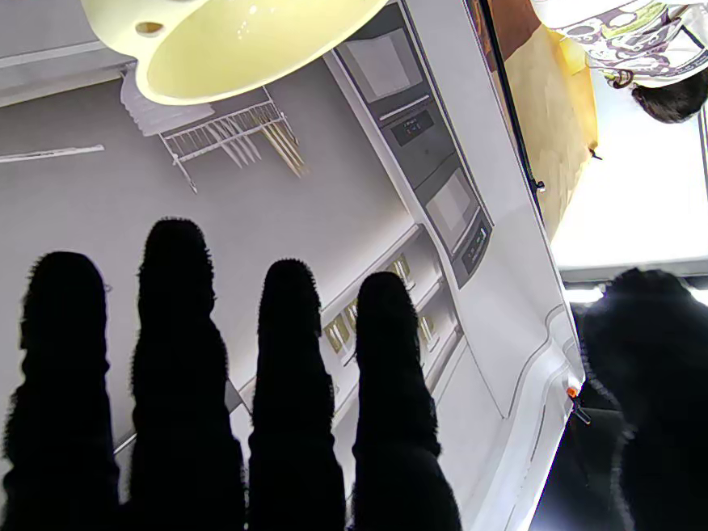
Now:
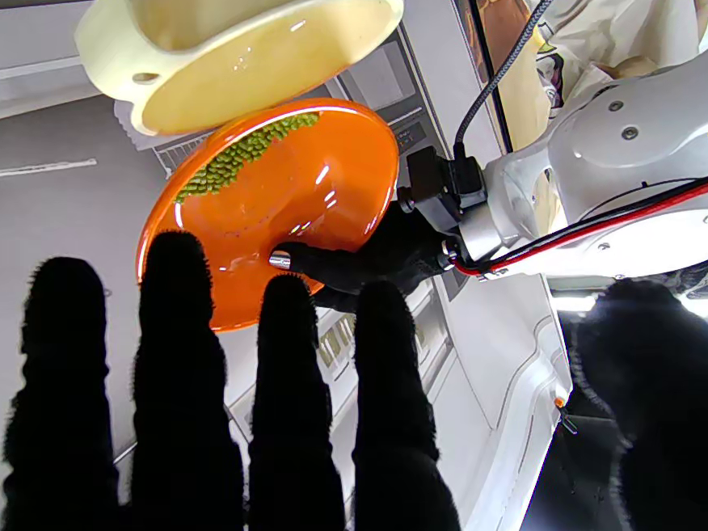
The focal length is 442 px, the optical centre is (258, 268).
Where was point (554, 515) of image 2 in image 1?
[568, 506]
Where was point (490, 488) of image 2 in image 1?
[502, 476]
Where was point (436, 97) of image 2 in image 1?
[443, 84]
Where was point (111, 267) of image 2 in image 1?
[120, 252]
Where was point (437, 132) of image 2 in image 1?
[445, 120]
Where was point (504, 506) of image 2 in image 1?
[517, 494]
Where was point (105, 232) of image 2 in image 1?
[113, 217]
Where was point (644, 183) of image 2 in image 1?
moved
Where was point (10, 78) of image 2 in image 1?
[17, 65]
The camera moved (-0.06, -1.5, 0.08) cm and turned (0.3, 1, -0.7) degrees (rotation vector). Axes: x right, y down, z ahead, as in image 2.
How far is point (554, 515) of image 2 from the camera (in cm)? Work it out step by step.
Same point in image 1: (568, 506)
Lens distortion: small
With the camera's turn undone = (568, 506) rotated by (-0.3, -1, 0.7) degrees = (555, 510)
Parallax in y = 510 - 515 = -5 px, too small to triangulate
Depth by eye ~ 200.1 cm
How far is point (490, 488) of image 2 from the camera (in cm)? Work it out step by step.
Same point in image 1: (502, 476)
Lens distortion: small
With the camera's turn undone = (502, 476) rotated by (-0.3, -1, 0.7) degrees = (490, 480)
Parallax in y = 480 - 488 = -8 px, too small to triangulate
Depth by eye ~ 90.9 cm
